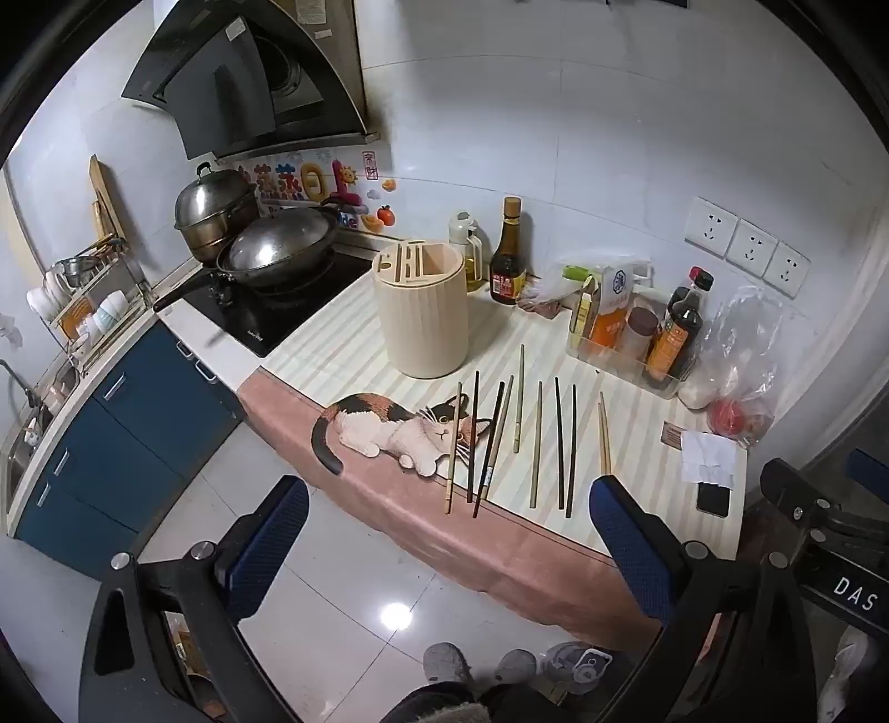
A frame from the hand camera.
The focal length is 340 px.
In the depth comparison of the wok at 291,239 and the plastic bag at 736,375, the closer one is the plastic bag.
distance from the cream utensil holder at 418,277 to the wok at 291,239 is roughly forty-four centimetres
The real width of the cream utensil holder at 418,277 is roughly fourteen centimetres.
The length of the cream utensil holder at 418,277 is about twenty-four centimetres.
